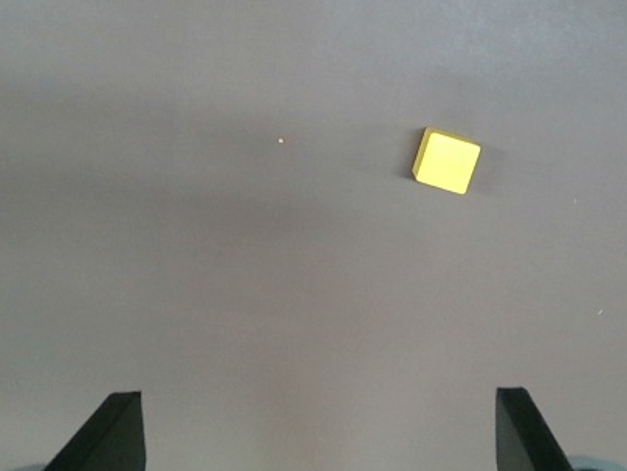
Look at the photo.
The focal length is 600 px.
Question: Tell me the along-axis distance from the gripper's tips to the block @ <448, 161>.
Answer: 41.7 cm.

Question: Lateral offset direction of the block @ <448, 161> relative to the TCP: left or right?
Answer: Right.

